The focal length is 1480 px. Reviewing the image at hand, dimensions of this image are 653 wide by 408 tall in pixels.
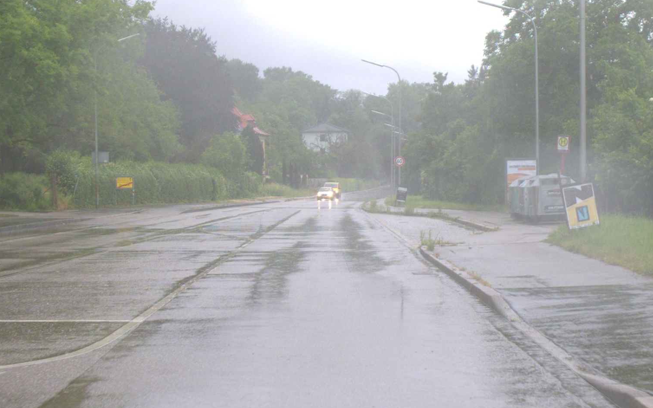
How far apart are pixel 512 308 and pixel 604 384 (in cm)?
560

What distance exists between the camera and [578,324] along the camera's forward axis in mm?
14735

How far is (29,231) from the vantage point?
11078 mm

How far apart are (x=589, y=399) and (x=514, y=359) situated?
242 centimetres

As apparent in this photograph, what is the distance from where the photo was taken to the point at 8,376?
432 inches

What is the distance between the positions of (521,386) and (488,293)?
8.25m

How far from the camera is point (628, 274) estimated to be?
19582 mm

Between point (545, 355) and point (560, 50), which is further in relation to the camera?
point (560, 50)

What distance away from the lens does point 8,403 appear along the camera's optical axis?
10691mm

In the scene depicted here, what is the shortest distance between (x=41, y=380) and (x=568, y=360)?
4.24 metres

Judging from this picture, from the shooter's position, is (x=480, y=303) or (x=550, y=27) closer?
(x=480, y=303)

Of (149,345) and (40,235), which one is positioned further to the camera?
(149,345)

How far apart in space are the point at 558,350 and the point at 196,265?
1264 cm

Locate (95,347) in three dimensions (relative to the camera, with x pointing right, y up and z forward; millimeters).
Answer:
(-1736, -1067, 11173)

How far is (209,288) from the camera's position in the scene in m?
19.5

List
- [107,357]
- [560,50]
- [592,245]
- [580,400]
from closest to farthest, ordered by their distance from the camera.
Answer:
[580,400]
[107,357]
[592,245]
[560,50]

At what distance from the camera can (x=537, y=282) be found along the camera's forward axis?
18.8 metres

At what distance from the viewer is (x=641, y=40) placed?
73011 millimetres

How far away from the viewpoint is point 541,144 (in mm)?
71074

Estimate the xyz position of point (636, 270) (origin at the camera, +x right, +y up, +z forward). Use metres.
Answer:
(4.24, -0.90, 20.30)

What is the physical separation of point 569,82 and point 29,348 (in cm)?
6123

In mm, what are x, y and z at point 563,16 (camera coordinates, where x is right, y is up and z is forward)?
(11241, 8810, 70210)

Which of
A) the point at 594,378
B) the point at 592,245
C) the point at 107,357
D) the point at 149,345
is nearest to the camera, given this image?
the point at 594,378
